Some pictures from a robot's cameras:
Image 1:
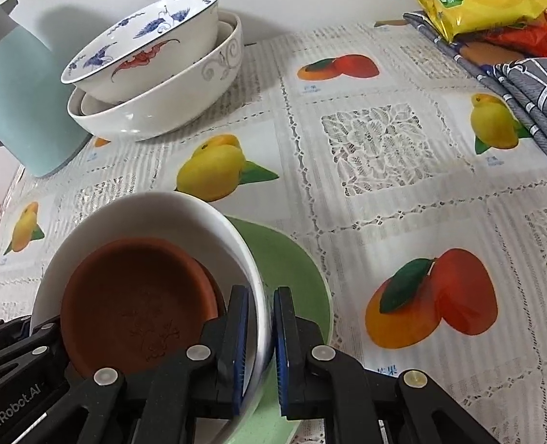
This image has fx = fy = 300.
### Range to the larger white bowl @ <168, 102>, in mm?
The depth is 208 millimeters.

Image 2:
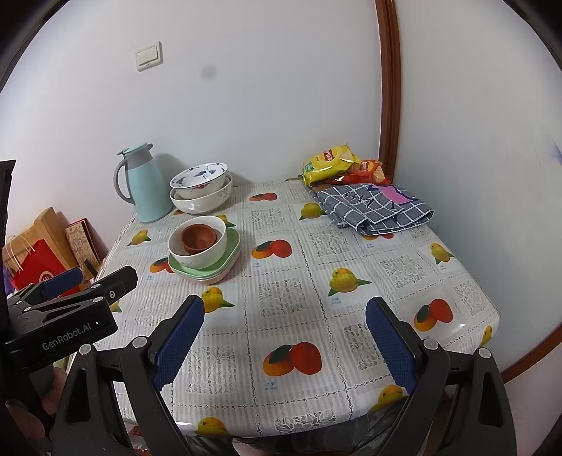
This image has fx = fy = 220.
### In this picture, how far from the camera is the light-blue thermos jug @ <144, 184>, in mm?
515 millimeters, roughly.

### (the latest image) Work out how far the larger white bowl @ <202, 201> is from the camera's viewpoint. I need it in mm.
About 528 millimeters.

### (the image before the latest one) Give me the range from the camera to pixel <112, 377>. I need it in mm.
It's roughly 64 millimeters from the lens.

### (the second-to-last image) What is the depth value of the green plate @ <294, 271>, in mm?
Approximately 145 millimeters.

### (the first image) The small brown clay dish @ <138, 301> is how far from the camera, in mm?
The small brown clay dish @ <138, 301> sits about 124 millimeters away.

